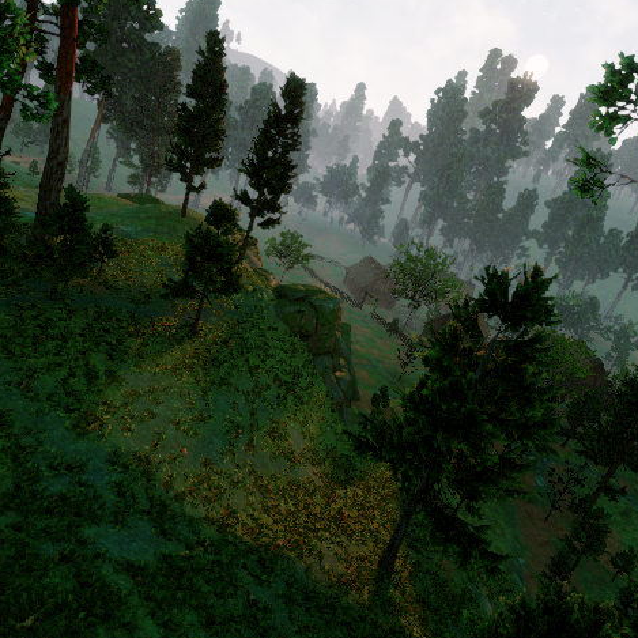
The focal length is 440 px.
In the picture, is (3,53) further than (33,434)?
No

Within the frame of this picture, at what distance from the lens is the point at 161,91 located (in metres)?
70.9

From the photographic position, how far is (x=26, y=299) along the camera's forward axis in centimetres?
2266

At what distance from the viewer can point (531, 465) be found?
62.5 feet

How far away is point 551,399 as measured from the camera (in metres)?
18.6

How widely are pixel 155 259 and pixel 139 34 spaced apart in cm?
6115

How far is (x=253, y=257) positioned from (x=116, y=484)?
1203 inches

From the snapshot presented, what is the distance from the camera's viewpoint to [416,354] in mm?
23010

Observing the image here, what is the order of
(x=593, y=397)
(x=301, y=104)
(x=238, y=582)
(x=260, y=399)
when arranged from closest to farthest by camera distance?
(x=238, y=582) → (x=260, y=399) → (x=301, y=104) → (x=593, y=397)

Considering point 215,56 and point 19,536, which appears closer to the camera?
point 19,536

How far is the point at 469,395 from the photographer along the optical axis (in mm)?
17632

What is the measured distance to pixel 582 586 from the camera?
36.5 meters

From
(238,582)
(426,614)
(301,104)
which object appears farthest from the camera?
(301,104)

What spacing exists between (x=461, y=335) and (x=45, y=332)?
20.7 metres

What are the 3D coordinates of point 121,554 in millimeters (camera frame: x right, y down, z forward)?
(-6467, 7667, 15002)

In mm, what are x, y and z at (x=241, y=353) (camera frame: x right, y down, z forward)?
(-5183, 2187, 29537)

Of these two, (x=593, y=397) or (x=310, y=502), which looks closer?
(x=310, y=502)

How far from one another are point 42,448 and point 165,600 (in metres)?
7.78

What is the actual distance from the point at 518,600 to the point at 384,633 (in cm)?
1042

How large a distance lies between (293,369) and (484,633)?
23.3m

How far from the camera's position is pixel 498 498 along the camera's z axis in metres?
22.6

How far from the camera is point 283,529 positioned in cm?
2211

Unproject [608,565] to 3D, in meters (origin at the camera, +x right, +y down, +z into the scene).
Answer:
(26.79, 22.57, 41.56)
